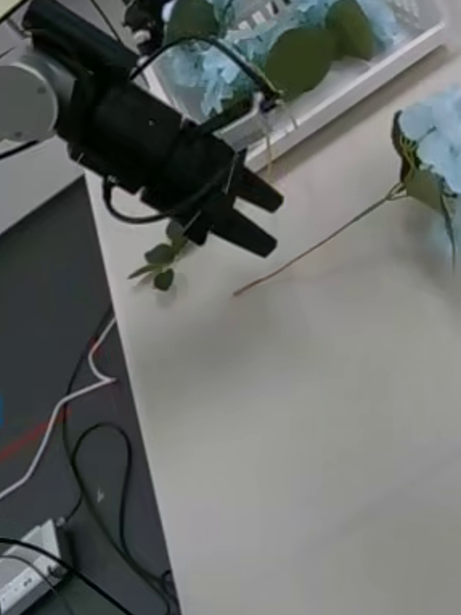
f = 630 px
| the loose flower at pixel column 453, row 161 camera distance | 20 inches. |
| pixel column 87, row 246 depth from viewpoint | 94 inches. |
| estimated 3D distance, pixel column 74, row 582 to the loose flower at pixel column 453, row 161 | 55 inches. |
